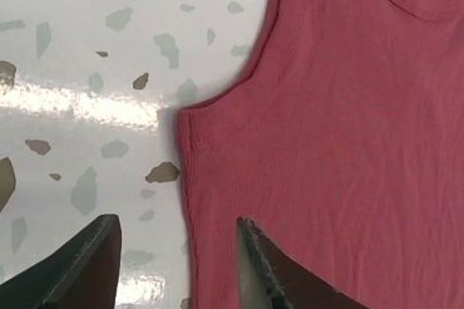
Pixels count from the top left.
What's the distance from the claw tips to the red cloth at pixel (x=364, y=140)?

0.217 m

